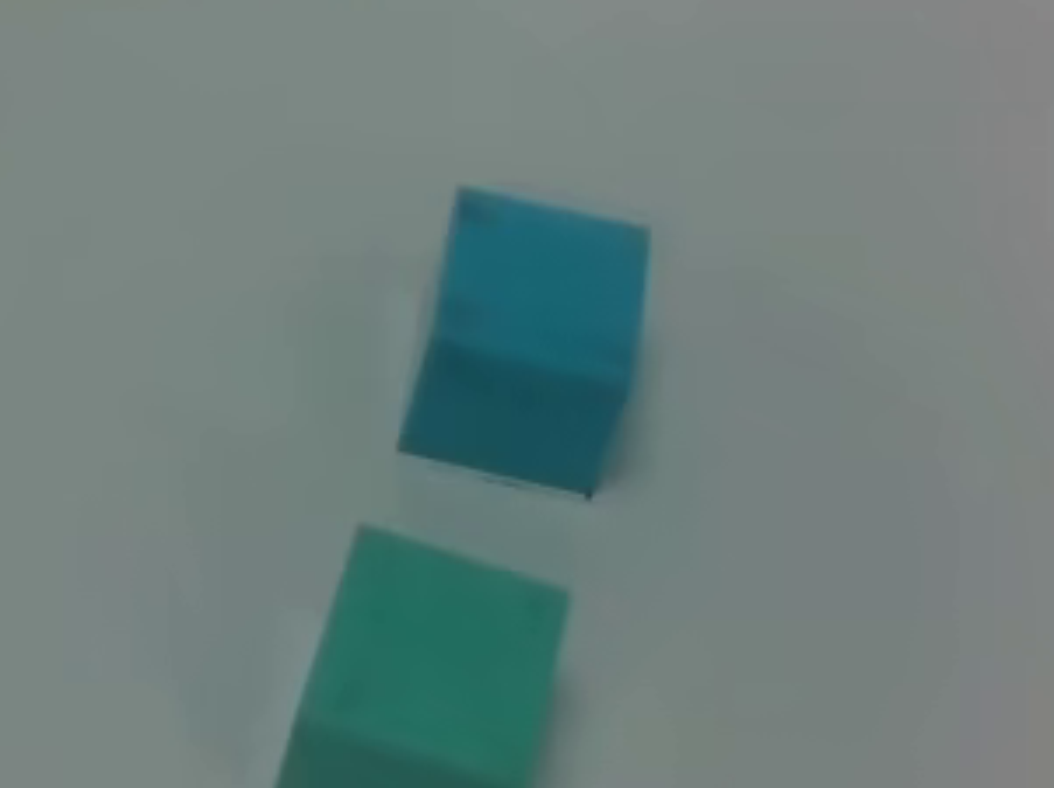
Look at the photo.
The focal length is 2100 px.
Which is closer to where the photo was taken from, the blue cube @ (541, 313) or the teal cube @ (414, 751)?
The teal cube.
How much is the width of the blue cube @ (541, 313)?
40 mm.
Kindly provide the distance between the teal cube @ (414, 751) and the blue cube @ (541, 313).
98 mm.
